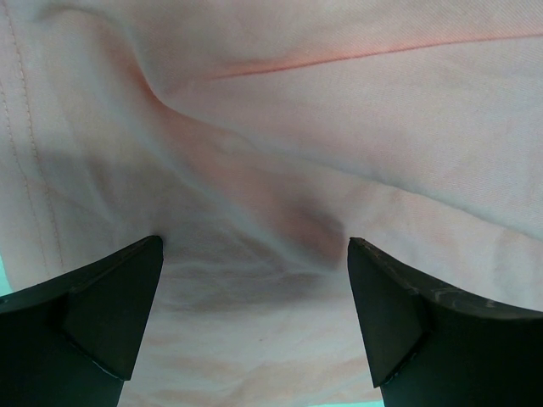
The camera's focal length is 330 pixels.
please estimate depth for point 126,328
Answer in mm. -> 114
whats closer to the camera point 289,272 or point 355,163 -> point 355,163
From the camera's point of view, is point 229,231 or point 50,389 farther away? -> point 229,231
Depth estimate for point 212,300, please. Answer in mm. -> 175
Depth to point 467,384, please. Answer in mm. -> 64
